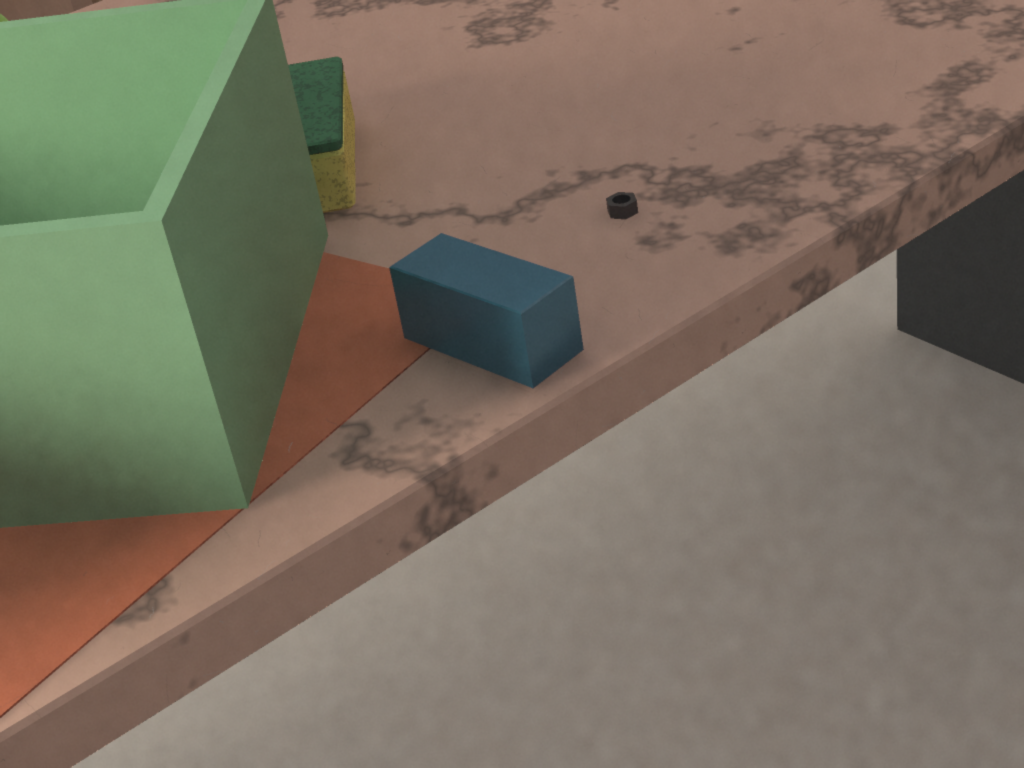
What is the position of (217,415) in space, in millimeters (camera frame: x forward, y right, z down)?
(567, -103, 11)

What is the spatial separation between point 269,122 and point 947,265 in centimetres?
119.9

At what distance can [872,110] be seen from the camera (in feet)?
2.563

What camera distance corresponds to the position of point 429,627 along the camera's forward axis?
1538mm

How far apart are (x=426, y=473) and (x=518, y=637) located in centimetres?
93.9

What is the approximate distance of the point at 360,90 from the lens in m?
0.889

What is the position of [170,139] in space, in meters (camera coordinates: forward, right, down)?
(0.721, -0.152, -0.109)

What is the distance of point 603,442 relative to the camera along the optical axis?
5.703ft

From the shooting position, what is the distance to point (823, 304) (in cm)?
189.8

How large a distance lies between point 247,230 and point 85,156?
0.481 feet

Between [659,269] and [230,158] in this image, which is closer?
[230,158]

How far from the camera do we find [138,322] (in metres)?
0.546

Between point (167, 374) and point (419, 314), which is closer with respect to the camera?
point (167, 374)

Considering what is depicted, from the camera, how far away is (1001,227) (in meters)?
1.641

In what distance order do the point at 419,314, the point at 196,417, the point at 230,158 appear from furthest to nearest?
the point at 419,314 → the point at 230,158 → the point at 196,417

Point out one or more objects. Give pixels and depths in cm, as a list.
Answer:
- block (488, 309): 61.9 cm

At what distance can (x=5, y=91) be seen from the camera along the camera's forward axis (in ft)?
2.334

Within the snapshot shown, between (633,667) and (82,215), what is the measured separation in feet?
2.764
